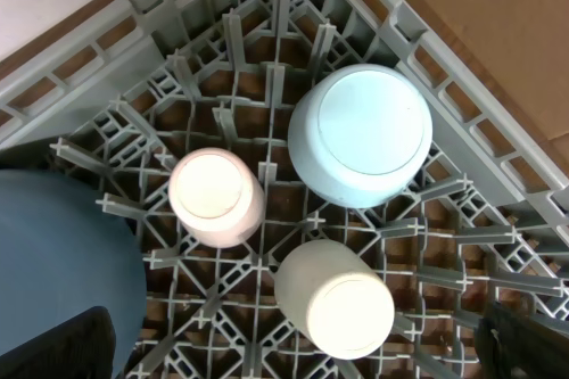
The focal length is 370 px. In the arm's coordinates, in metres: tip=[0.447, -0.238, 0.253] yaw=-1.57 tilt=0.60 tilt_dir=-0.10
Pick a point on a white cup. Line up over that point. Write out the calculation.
White cup: pixel (334, 298)
Going straight down, the gripper lands at: (273, 286)
Gap right in the picture: about 0.035 m
Gap up in the picture: about -0.002 m
Picture right, in the arm's axes = (cos(yaw), sin(yaw)) = (cos(-1.57), sin(-1.57)) = (0.001, -1.000)
Picture up, in the arm's axes = (-sin(yaw), cos(yaw)) = (1.000, 0.001)
Move = gap right * picture right + gap up * picture up = 0.035 * (0.001, -1.000) + (-0.002) * (1.000, 0.001) = (-0.002, -0.035) m
New position = tip + move = (0.447, -0.238) + (-0.002, -0.035) = (0.445, -0.273) m
Length of the move = sqrt((-0.002)^2 + (-0.035)^2) = 0.035 m
Lined up to begin with (within 0.02 m)? 0.035 >= 0.02, so no
